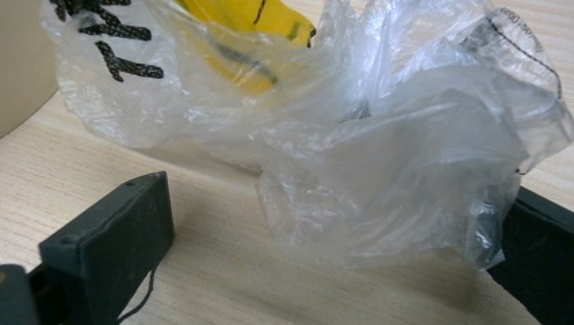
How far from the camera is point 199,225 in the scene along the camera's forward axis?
0.099 meters

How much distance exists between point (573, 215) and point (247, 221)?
0.275 feet

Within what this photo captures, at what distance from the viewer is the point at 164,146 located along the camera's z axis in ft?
0.368

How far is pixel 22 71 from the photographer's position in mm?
114

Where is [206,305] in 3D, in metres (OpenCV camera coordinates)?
(-0.024, 0.043, 0.087)

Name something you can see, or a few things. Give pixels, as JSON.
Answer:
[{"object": "crumpled clear bag", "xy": [378, 148]}]

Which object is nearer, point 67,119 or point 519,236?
point 519,236

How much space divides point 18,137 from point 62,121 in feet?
0.056

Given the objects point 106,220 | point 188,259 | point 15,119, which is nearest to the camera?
point 106,220

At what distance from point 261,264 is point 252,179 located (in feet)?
0.098

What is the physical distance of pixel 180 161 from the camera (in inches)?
4.31

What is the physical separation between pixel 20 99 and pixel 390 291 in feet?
0.503

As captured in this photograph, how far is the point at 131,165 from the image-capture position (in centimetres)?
10.9

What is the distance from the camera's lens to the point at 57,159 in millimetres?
110

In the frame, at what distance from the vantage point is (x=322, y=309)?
0.087m

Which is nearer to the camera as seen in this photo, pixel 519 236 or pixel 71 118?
pixel 519 236

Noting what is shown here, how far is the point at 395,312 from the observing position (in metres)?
0.087

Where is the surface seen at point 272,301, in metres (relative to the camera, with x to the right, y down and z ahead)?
(-0.004, 0.042, 0.088)
